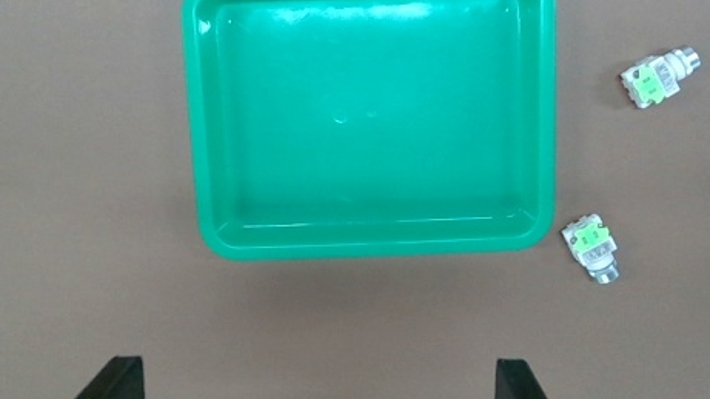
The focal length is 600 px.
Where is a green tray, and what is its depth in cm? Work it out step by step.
Location: (373, 105)
Edge pixels: (191, 117), (553, 104)
Span in pixels = sqrt((553 - 191)^2 + (117 - 104)^2) = 362 px
True span: about 32.7 cm
Distance = focal length * true span / span in pixels = 600 * 32.7 / 362 = 54.2 cm
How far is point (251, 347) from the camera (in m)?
0.623
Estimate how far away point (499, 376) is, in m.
0.145
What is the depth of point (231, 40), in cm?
56.0
